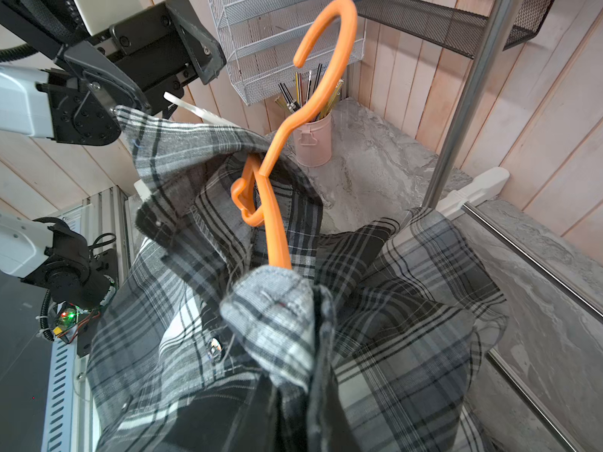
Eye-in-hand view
Identify the one closer to the camera: point <301, 220> or point <352, 217>.
Point <301, 220>
distance from camera to point <533, 285>?
Approximately 15.9 inches
Given point <91, 364> and point <510, 246>, return the one farther from the camera.
Point <510, 246>
Please compute the straight-line distance between point <533, 285> and point <8, 304>.
Approximately 38.0 inches
Need depth of point <8, 304> from the camera.
Approximately 19.8 inches
How far is point <393, 49> from me, looking through this camera?
Approximately 24.9 inches
What distance is there between point <301, 220> and point <91, 364>?
Approximately 9.4 inches
How far are point <393, 49> and point <510, 246> from each other?
Approximately 19.6 inches
